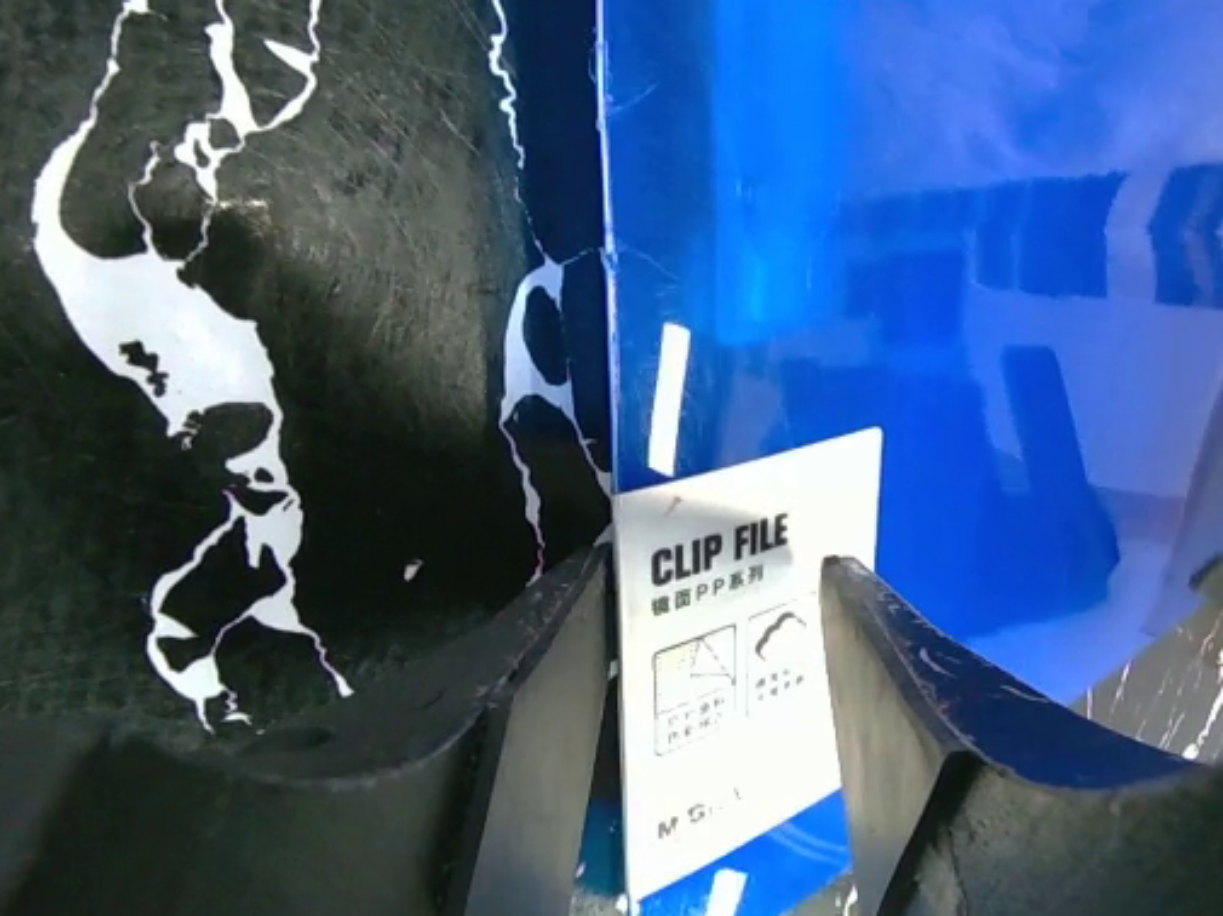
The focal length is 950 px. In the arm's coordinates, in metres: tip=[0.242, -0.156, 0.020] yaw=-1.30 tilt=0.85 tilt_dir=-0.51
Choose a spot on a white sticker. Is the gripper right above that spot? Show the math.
White sticker: pixel (756, 597)
Spot straight below the gripper: (678, 562)
Offset right in the picture ≈ 0.017 m
Offset up in the picture ≈ -0.011 m
Picture right, in the arm's axes = (cos(yaw), sin(yaw)) = (cos(-1.30), sin(-1.30)) = (0.267, -0.964)
Picture up, in the arm's axes = (-sin(yaw), cos(yaw)) = (0.964, 0.267)
Move = offset right * picture right + offset up * picture up = 0.017 * (0.267, -0.964) + (-0.011) * (0.964, 0.267) = (-0.006, -0.019) m
Goal = tip + move = (0.242, -0.156) + (-0.006, -0.019) = (0.236, -0.175) m
Length of the move = sqrt((-0.006)^2 + (-0.019)^2) = 0.01992 m
Lined up (within 0.02 m)? 0.01992 < 0.02, so yes
